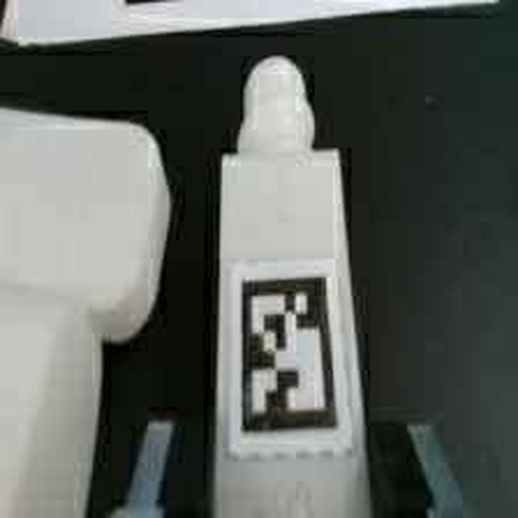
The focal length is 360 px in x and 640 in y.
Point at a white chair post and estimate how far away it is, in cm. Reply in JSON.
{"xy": [283, 232], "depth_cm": 8.0}
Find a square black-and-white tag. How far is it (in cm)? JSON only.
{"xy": [287, 348], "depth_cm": 7.2}
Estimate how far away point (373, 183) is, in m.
0.128
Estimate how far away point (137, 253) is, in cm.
9.6
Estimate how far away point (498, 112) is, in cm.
13.6
